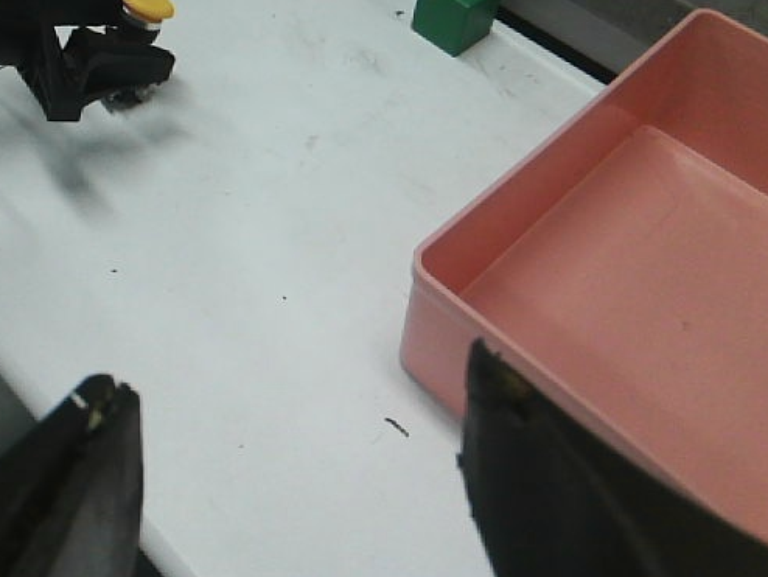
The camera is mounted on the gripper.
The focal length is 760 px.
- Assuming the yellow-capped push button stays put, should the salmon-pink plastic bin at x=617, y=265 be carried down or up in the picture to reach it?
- up
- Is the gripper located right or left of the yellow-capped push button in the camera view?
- right
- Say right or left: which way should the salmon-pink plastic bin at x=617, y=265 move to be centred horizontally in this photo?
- left
